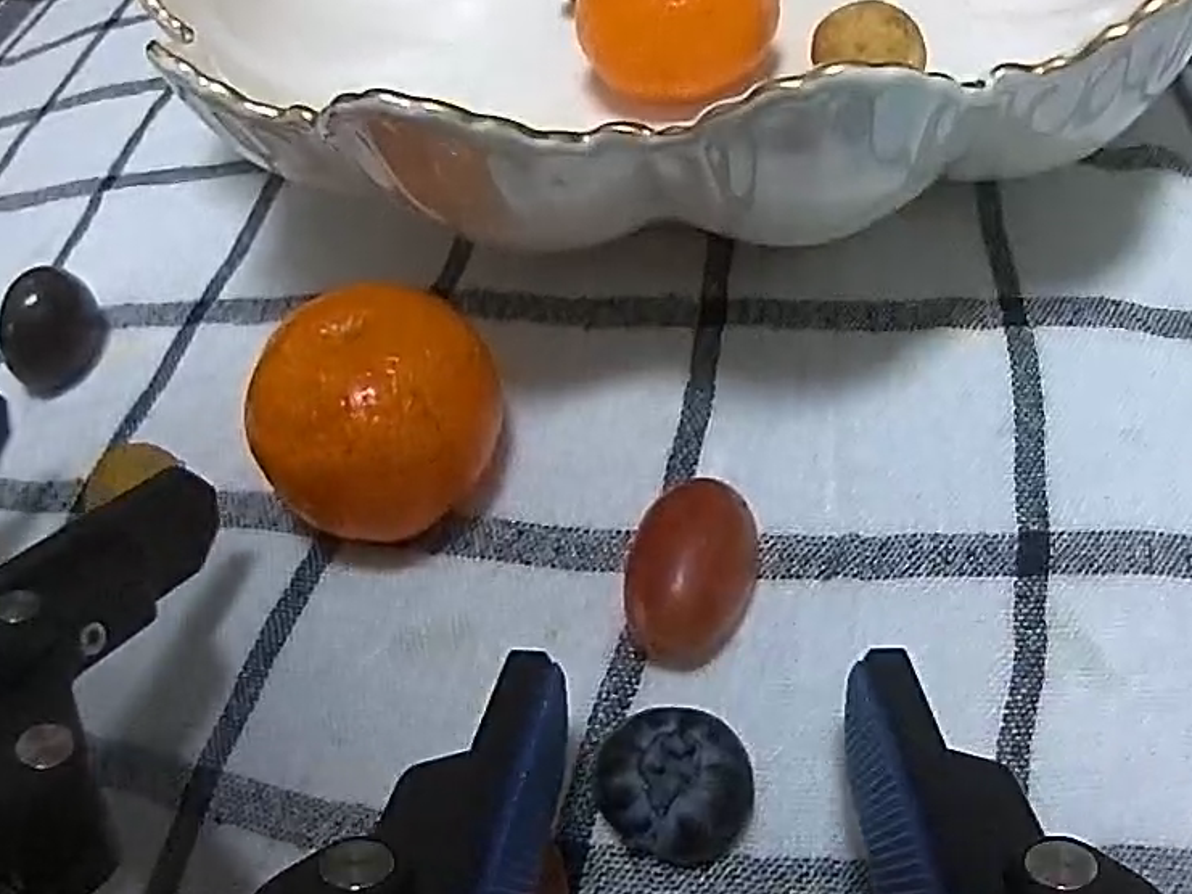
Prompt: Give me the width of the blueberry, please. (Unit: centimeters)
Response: approx. 2.1 centimetres

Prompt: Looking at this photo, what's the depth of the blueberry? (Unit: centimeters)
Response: approx. 12.1 centimetres

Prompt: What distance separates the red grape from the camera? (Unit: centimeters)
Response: approx. 14.1 centimetres

